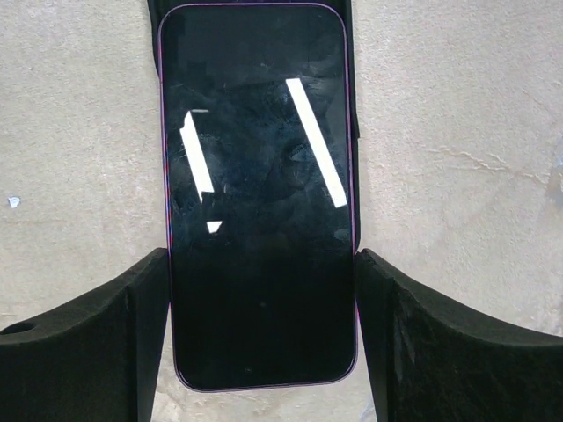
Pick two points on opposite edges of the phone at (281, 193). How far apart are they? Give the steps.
True size ≈ 7.0 cm
Opposite edges: (167, 199), (353, 190)
Size in the image = sqrt((353 - 167)^2 + (199 - 190)^2) = 186 px
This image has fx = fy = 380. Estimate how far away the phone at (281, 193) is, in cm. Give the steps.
Distance from the camera = focal length * true size / size in the image = 380 * 7.0 / 186 = 14.3 cm
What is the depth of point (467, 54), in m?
0.162
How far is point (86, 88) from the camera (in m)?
0.159
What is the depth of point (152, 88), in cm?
16.0
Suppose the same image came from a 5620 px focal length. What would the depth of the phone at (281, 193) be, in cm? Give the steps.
Distance from the camera = focal length * true size / size in the image = 5620 * 7.0 / 186 = 211.5 cm
